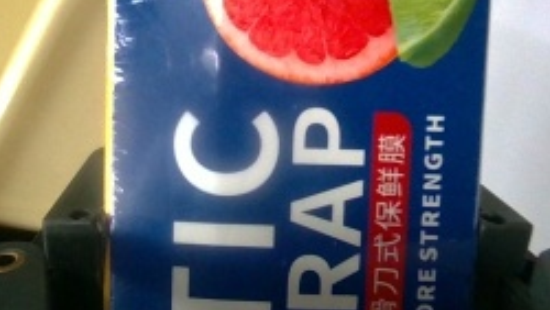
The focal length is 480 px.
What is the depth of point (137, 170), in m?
0.07
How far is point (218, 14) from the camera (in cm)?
6.9
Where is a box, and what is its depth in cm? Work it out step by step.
Position in the image: (298, 38)
Edge pixels: (109, 150), (479, 156)
Size in the image = sqrt((479 - 109)^2 + (156 - 150)^2) = 370 px
Actual size ≈ 5.4 cm
Depth = focal length * actual size / size in the image = 480 * 5.4 / 370 = 7.0 cm
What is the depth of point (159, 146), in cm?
7.1
